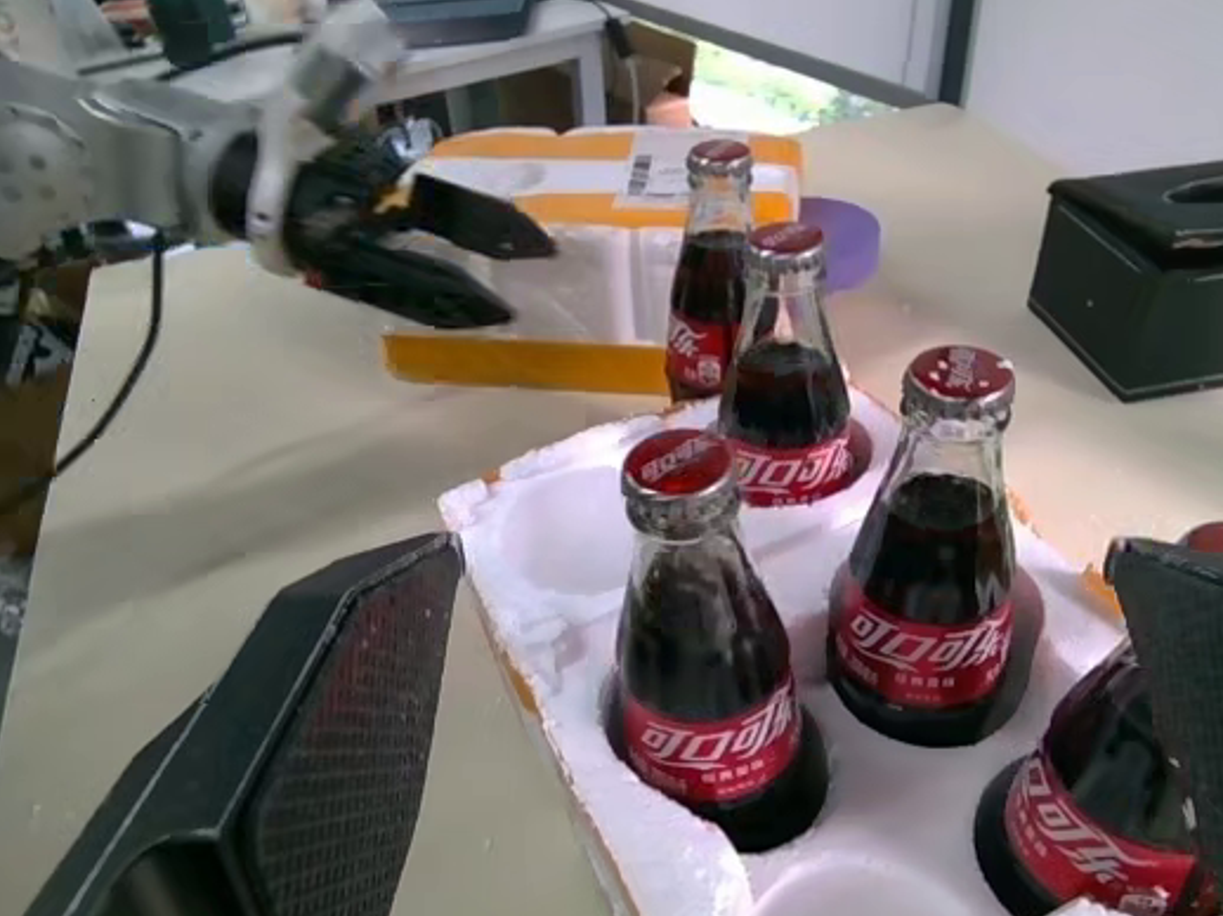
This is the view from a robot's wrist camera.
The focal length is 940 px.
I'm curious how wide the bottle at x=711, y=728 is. Width-wise, the bottle at x=711, y=728 comes in at 4.6 cm.
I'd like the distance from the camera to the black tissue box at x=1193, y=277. The estimated depth of the black tissue box at x=1193, y=277 from the camera is 48.5 cm.
